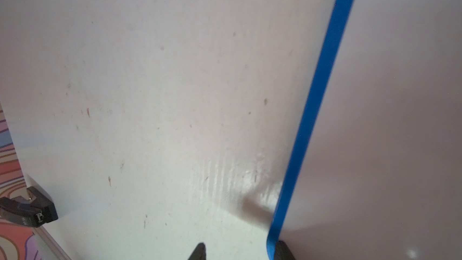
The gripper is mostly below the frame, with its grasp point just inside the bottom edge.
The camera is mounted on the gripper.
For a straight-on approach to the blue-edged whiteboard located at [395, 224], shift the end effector 6.3 cm to the right and 2.8 cm up.
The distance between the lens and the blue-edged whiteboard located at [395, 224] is 7.6 cm.
